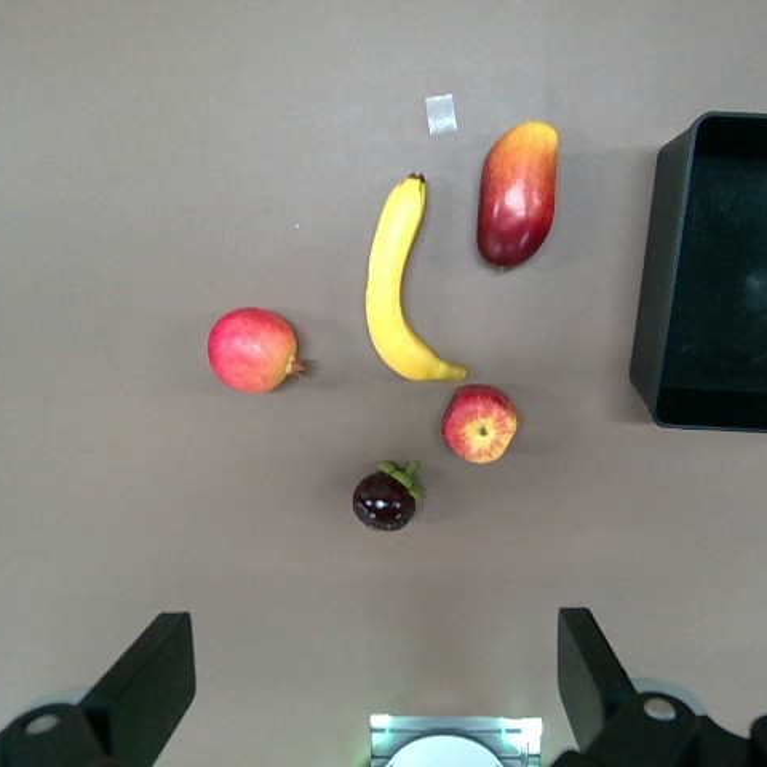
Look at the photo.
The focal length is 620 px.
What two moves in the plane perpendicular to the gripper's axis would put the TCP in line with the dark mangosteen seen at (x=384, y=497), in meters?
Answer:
0.023 m left, 0.073 m down
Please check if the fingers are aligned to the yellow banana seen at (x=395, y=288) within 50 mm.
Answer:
No
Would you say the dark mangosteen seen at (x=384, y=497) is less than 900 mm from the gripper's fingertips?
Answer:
Yes
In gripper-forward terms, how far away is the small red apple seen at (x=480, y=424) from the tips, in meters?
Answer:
0.383 m
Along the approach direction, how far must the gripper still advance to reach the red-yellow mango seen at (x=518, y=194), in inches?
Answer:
14.0 in
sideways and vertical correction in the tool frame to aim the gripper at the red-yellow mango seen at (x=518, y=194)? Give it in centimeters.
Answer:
9.1 cm right, 19.1 cm up
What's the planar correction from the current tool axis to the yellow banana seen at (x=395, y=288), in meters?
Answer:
0.011 m left, 0.118 m up
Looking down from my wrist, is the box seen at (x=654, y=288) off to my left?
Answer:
No
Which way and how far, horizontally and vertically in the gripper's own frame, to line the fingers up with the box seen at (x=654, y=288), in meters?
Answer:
0.208 m right, 0.116 m up
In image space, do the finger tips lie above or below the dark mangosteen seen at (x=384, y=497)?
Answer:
Below
